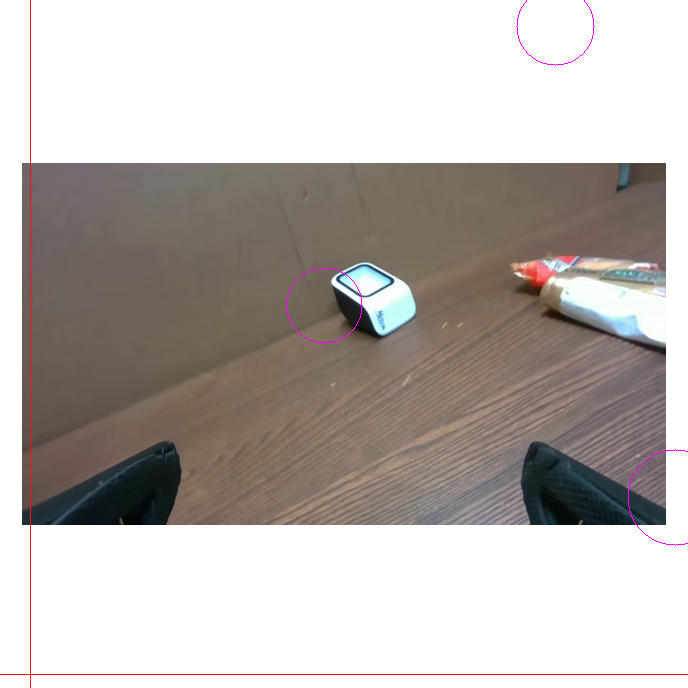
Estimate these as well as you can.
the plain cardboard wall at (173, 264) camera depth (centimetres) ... 53.6
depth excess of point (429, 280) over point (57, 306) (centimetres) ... 16.6
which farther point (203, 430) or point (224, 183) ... point (224, 183)
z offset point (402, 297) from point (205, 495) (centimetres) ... 18.0
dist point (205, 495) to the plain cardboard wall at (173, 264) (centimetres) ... 37.7
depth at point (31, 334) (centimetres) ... 50.6
